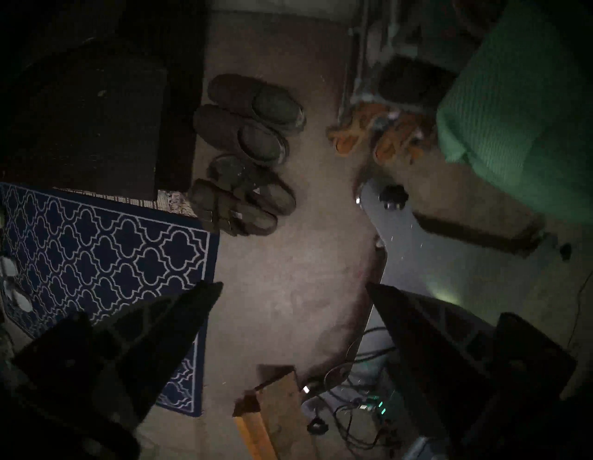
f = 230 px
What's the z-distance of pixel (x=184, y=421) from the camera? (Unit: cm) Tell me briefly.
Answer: Around 75.1 cm.
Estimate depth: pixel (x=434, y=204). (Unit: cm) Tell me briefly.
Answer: 63.0 cm from the camera.
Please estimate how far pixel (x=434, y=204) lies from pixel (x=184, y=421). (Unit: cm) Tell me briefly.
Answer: roughly 120.2 cm
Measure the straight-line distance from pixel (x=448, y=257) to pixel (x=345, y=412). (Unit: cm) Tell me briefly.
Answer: About 57.2 cm, straight-line.
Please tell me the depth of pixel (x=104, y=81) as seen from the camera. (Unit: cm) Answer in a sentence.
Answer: I'd say 39.3 cm.
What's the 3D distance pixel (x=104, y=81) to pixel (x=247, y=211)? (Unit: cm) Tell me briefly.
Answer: About 45.0 cm.
